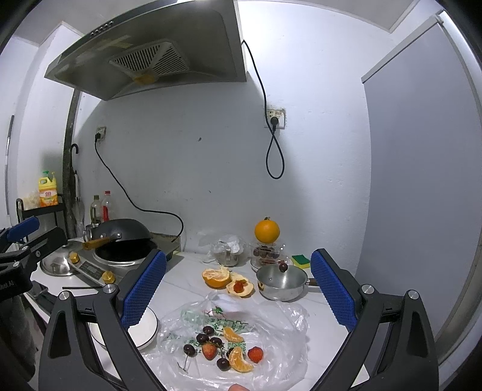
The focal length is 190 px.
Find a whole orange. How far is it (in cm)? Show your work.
Pixel: (267, 230)
Opposite edges: (258, 240), (276, 222)
Span in the image = √((276 - 258)² + (240 - 222)²) = 25 px
Actual span ≈ 9.3 cm
Distance = focal length × actual span / span in the image = 190 × 9.3 / 25 = 70.7 cm
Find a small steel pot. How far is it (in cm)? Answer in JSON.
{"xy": [278, 285], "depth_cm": 53.2}
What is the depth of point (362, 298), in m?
0.058
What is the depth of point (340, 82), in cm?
70.8
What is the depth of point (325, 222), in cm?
78.8
